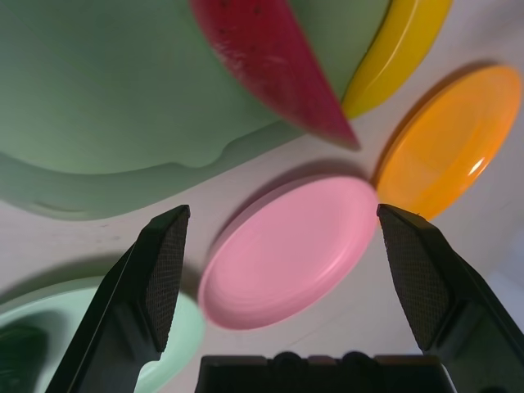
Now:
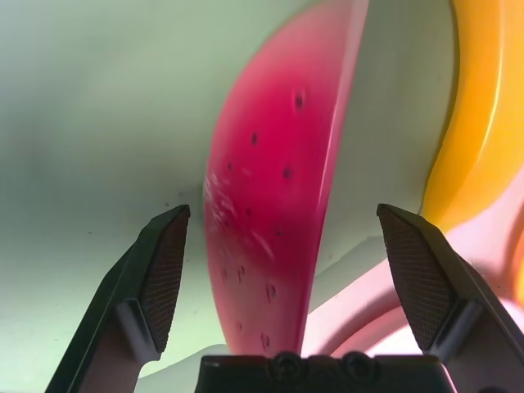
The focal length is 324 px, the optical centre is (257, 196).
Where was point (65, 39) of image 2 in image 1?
out of view
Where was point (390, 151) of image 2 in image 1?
[344, 39]
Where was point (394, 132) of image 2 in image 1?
[350, 24]
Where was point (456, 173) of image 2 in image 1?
[379, 71]
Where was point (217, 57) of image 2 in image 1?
out of view
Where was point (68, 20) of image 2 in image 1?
out of view
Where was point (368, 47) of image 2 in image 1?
out of view
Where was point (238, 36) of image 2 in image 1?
out of view
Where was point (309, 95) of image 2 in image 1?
out of view
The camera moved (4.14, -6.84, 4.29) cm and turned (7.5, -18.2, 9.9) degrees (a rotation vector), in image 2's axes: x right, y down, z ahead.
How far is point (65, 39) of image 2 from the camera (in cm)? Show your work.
Same point in image 1: out of view, so can't triangulate
Depth by eye ≈ 10.4 cm
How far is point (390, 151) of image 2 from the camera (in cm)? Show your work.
Same point in image 1: (344, 39)
Lens distortion: small
With the camera's turn undone = (344, 39) rotated by (-7.5, 18.2, -9.9) degrees = (430, 49)
Parallax in y = 49 - 151 = -102 px
Pixels from centre = 49 - 196 = -147 px
Depth = (focal length × move down - pixels from centre × move ahead) / parallax = (324 × (-6.84) - (-147) × 4.29) / (-102) = (-2216.16 - (-630.63)) / (-102) = -1585.53 / (-102) = 15.5 cm
